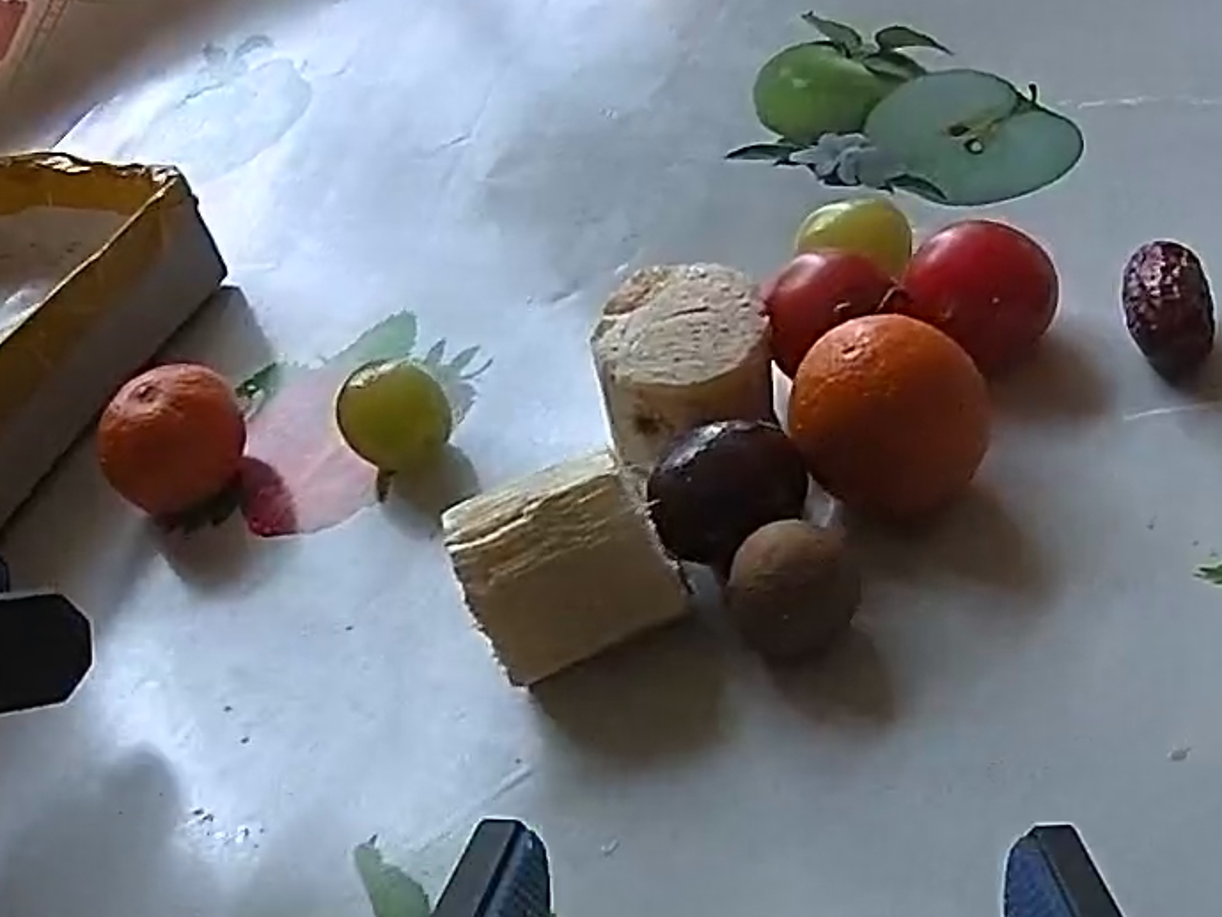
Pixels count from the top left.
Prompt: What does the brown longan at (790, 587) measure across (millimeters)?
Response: 22 mm.

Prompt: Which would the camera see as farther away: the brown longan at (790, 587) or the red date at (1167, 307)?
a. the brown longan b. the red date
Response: b.

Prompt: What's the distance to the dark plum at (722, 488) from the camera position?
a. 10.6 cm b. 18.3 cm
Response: b.

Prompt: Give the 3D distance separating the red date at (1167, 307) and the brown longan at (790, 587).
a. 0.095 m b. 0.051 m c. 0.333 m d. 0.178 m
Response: a.

